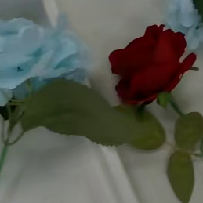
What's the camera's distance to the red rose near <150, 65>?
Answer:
293mm
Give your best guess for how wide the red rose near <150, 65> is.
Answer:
60mm
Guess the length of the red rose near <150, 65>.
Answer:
89mm
